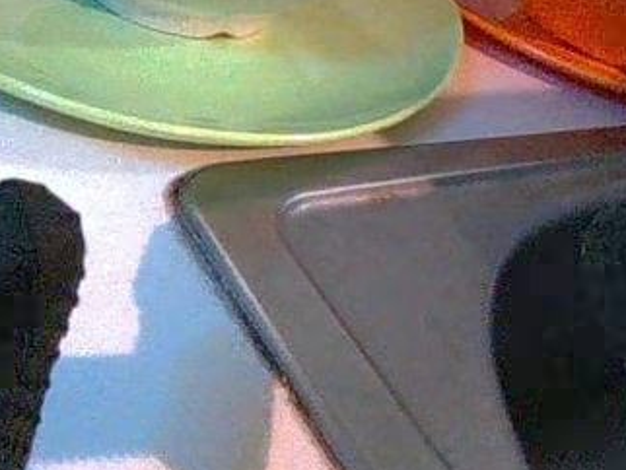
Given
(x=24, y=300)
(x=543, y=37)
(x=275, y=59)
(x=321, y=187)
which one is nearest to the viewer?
(x=24, y=300)

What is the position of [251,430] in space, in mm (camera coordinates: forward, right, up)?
(150, -12, -36)

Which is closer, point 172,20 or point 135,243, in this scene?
point 135,243

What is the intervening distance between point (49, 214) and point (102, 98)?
0.124 meters

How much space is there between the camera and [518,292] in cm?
21.0

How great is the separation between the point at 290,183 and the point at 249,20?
0.070 m

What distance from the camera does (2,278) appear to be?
0.077m

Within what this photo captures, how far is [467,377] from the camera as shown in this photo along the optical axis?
0.177 metres

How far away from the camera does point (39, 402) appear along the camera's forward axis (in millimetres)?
87

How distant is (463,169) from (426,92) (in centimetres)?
3.2

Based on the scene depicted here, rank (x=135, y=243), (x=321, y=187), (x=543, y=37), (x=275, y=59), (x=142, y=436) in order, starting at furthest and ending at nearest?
(x=543, y=37)
(x=275, y=59)
(x=321, y=187)
(x=135, y=243)
(x=142, y=436)

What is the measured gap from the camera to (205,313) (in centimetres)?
17.1

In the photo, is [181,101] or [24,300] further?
[181,101]

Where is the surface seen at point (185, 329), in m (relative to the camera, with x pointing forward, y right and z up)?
(0.166, -0.027, -0.020)

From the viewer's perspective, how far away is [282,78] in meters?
0.247

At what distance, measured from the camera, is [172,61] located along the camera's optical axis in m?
0.239

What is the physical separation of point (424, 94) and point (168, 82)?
0.285 ft

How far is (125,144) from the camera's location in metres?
0.210

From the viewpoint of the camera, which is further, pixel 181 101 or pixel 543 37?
pixel 543 37

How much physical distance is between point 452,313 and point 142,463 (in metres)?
0.086

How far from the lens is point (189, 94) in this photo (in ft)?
0.737

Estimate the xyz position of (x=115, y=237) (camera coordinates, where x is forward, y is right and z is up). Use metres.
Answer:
(0.182, -0.046, -0.001)

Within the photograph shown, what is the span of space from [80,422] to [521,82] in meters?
0.242
